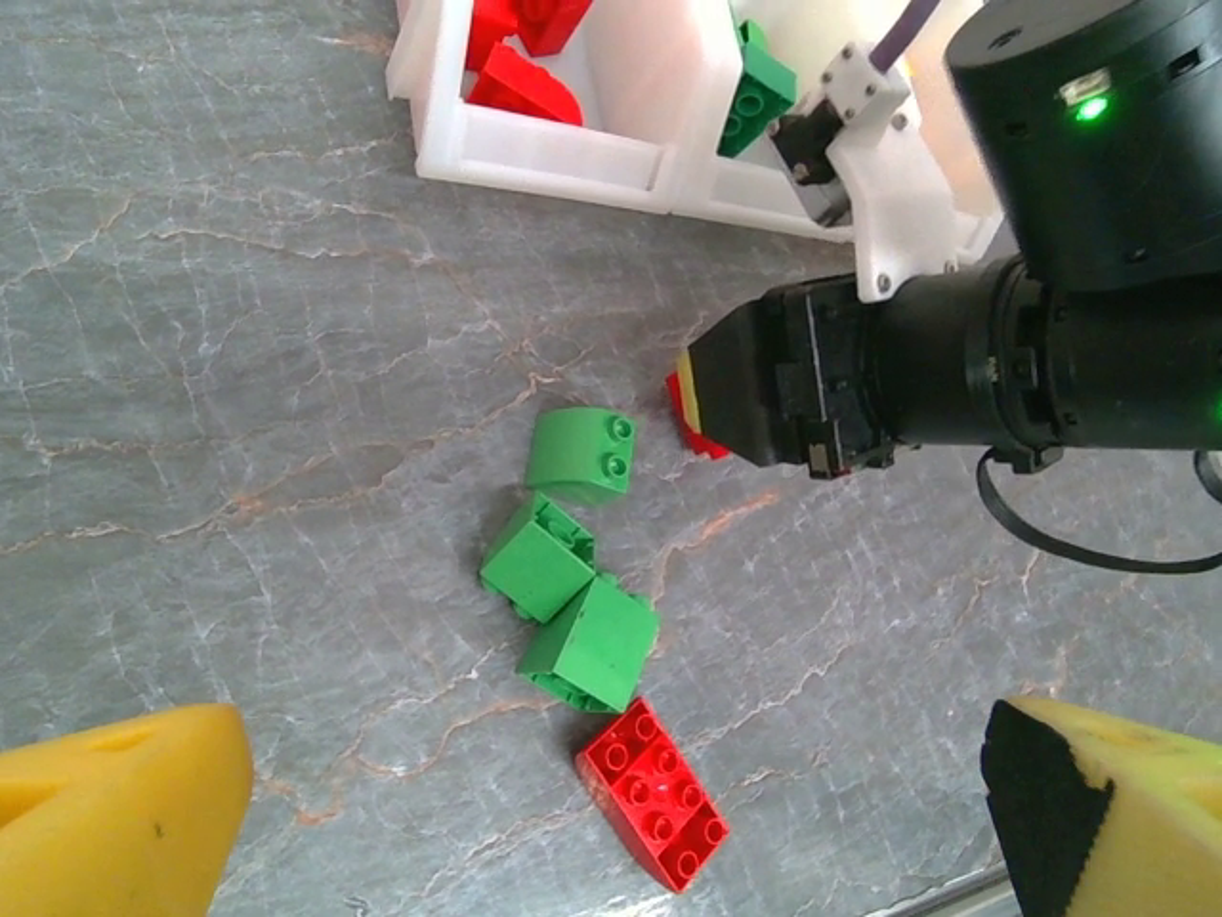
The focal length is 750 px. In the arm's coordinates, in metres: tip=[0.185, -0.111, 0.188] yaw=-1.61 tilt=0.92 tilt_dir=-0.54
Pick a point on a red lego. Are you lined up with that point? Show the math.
Red lego: pixel (655, 803)
Where the gripper would land, going straight down: (319, 721)
Gap right in the picture: about 0.117 m
Gap up in the picture: about -0.030 m
Picture right, in the arm's axes = (cos(yaw), sin(yaw)) = (cos(-1.61), sin(-1.61)) = (-0.039, -0.999)
Picture up, in the arm's axes = (-sin(yaw), cos(yaw)) = (0.999, -0.039)
Move = gap right * picture right + gap up * picture up = 0.117 * (-0.039, -0.999) + (-0.030) * (0.999, -0.039) = (-0.035, -0.116) m
New position = tip + move = (0.185, -0.111) + (-0.035, -0.116) = (0.150, -0.227) m
Length of the move = sqrt((-0.035)^2 + (-0.116)^2) = 0.121 m
Lined up (within 0.02 m)? 0.121 >= 0.02, so no
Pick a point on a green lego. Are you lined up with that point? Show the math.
Green lego: pixel (587, 658)
Where the gripper would land, going straight down: (319, 721)
Gap right in the picture: about 0.081 m
Gap up in the picture: about 0.020 m
Picture right, in the arm's axes = (cos(yaw), sin(yaw)) = (cos(-1.61), sin(-1.61)) = (-0.039, -0.999)
Picture up, in the arm's axes = (-sin(yaw), cos(yaw)) = (0.999, -0.039)
Move = gap right * picture right + gap up * picture up = 0.081 * (-0.039, -0.999) + 0.020 * (0.999, -0.039) = (0.017, -0.082) m
New position = tip + move = (0.185, -0.111) + (0.017, -0.082) = (0.202, -0.193) m
Length of the move = sqrt(0.017^2 + (-0.082)^2) = 0.084 m
Lined up (within 0.02 m)? 0.084 >= 0.02, so no
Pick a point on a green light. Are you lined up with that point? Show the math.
Green light: pixel (1093, 109)
Where the gripper would land, going straight down: (319, 721)
Gap right in the picture: about 0.094 m
Gap up in the picture: about 0.116 m
Picture right, in the arm's axes = (cos(yaw), sin(yaw)) = (cos(-1.61), sin(-1.61)) = (-0.039, -0.999)
Picture up, in the arm's axes = (-sin(yaw), cos(yaw)) = (0.999, -0.039)
Move = gap right * picture right + gap up * picture up = 0.094 * (-0.039, -0.999) + 0.116 * (0.999, -0.039) = (0.112, -0.098) m
New position = tip + move = (0.185, -0.111) + (0.112, -0.098) = (0.297, -0.209) m
Length of the move = sqrt(0.112^2 + (-0.098)^2) = 0.149 m
Lined up (within 0.02 m)? 0.149 >= 0.02, so no
